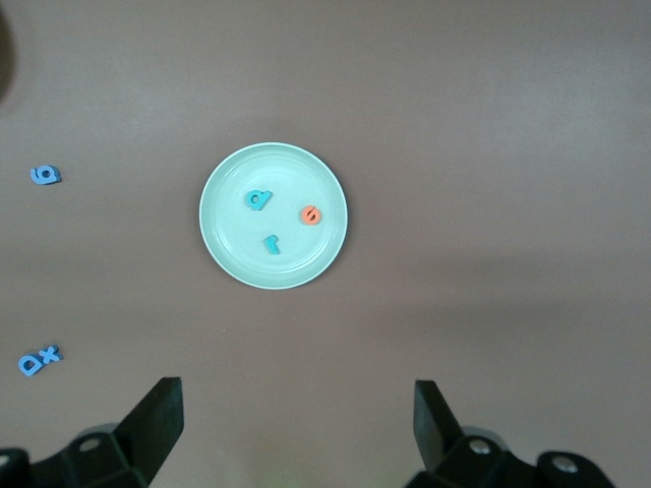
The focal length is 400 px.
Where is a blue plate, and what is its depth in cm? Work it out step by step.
Position in the image: (265, 246)
Endpoints: (199, 216), (347, 216)
Size in pixels = 347 - 199 = 148 px
True size ≈ 19.8 cm
Distance from the camera = focal length * true size / size in pixels = 400 * 19.8 / 148 = 53.5 cm
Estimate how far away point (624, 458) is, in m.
0.627
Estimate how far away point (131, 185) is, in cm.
54.3
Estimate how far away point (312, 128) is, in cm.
52.9
